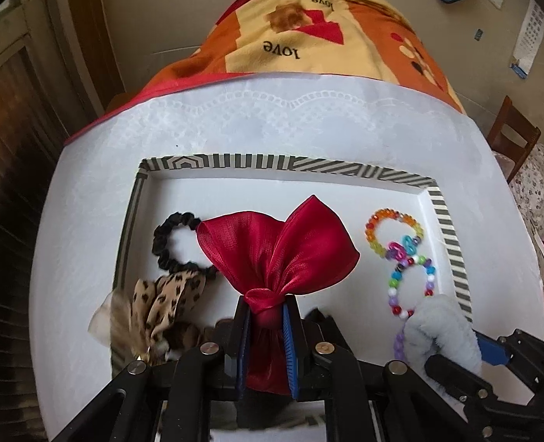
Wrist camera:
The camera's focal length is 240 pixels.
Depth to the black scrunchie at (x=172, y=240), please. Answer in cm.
20.7
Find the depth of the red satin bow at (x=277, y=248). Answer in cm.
11.7
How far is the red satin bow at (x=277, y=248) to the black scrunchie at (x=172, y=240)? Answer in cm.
13.0
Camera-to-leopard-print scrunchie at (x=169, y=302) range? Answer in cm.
15.5
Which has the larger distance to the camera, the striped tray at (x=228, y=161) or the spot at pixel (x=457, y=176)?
spot at pixel (x=457, y=176)
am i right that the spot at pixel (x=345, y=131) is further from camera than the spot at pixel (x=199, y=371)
yes
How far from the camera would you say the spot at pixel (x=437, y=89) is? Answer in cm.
32.6
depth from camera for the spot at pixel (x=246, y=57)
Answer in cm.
25.9
